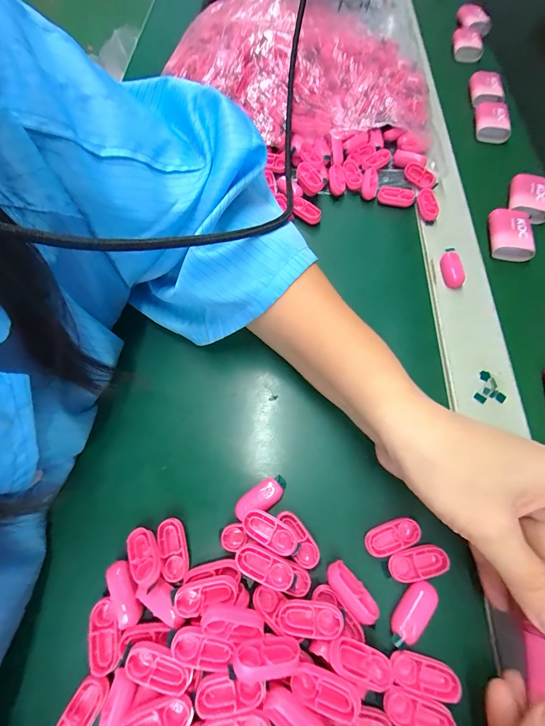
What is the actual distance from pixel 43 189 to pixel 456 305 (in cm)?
29.0

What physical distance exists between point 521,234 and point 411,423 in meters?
0.251

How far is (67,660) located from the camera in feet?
0.635

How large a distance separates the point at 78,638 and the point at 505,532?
25.0cm

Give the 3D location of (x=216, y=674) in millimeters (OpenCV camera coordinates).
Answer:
(-28, 159, 164)

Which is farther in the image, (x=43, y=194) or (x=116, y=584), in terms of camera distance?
(x=116, y=584)

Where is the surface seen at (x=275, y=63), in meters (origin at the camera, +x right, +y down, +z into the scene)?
(0.003, -0.294, 0.314)

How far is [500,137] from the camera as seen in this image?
36.2 centimetres

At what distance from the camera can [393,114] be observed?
29.6cm

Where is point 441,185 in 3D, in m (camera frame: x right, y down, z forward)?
(0.169, -0.178, 0.321)

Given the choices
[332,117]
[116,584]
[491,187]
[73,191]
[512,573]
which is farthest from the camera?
[491,187]

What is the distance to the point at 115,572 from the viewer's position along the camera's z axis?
190 millimetres

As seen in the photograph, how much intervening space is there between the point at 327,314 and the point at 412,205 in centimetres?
19.9

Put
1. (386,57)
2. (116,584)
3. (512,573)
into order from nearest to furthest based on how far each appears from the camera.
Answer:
(512,573), (116,584), (386,57)

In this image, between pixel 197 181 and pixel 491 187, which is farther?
pixel 491 187

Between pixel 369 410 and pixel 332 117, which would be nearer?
pixel 369 410

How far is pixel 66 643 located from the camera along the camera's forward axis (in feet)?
0.646

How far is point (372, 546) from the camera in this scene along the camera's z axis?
19.5 cm

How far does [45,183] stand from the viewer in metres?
0.153

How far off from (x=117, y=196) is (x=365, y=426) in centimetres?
18.8

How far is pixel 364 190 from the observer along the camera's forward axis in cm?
31.4

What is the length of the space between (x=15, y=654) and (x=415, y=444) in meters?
0.258

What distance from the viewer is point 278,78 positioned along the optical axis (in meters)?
0.315
